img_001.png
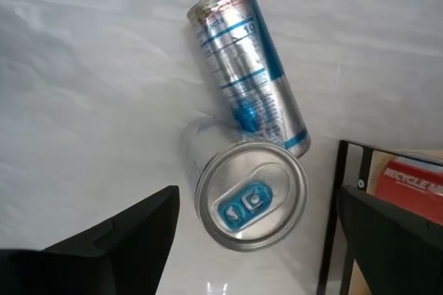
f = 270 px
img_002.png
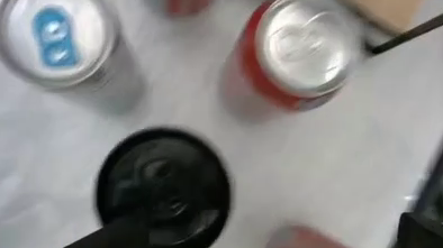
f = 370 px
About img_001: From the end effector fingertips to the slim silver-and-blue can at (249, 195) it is 1.4 centimeters.
